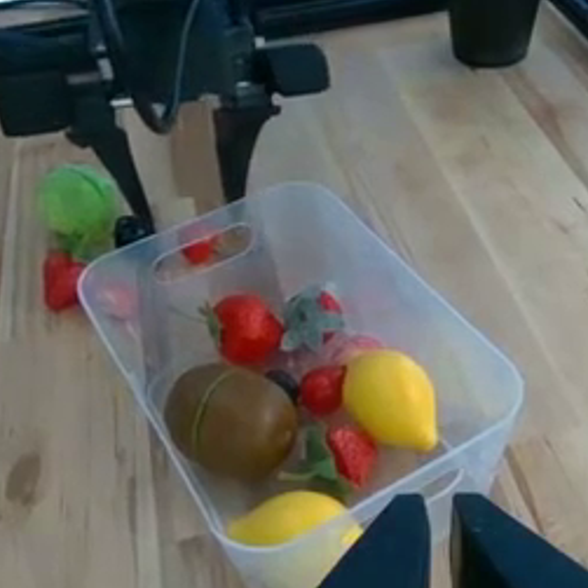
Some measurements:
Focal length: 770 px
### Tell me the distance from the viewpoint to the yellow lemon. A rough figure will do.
Approx. 33 cm

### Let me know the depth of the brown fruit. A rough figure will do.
Approx. 35 cm

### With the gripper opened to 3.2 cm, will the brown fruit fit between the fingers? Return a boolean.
False

